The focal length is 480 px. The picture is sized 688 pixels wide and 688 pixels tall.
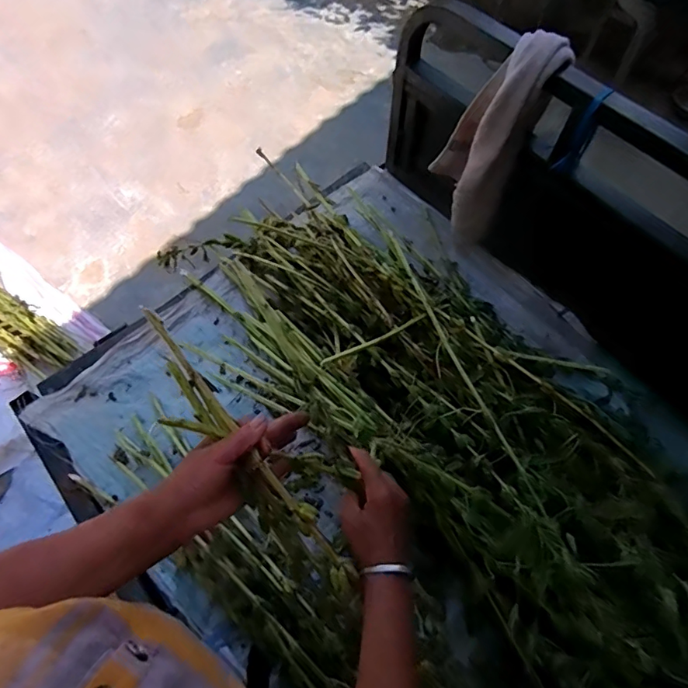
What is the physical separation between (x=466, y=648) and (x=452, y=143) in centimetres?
85.1

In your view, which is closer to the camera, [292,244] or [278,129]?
[292,244]

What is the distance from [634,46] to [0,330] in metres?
2.730

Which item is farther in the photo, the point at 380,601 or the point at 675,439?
the point at 675,439

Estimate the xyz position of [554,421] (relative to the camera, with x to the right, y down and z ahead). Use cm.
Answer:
(33.1, 12.2, 75.5)

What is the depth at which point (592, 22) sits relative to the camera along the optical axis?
2.070 m

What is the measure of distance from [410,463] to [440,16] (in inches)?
30.30

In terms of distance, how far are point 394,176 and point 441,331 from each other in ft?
1.787

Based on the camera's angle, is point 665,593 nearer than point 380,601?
No

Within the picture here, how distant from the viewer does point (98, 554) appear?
14.61 inches

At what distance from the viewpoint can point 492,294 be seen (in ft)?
3.323

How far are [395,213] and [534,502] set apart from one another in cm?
70.2

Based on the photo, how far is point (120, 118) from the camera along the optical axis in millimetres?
2037

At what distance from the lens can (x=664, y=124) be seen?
2.303 feet

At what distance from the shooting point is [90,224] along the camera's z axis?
5.907 feet

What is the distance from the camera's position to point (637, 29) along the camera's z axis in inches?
79.84

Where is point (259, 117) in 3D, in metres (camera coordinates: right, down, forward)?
(-0.365, -0.980, 2.077)

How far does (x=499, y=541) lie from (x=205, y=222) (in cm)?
154.0

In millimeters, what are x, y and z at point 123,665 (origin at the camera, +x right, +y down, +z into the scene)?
(-128, 187, 280)

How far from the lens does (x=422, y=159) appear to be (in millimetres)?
1097

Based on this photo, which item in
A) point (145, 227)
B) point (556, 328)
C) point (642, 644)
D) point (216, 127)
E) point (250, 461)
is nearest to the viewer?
point (250, 461)

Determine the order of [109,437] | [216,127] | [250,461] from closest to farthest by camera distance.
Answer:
1. [250,461]
2. [109,437]
3. [216,127]

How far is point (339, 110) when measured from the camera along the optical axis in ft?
7.018
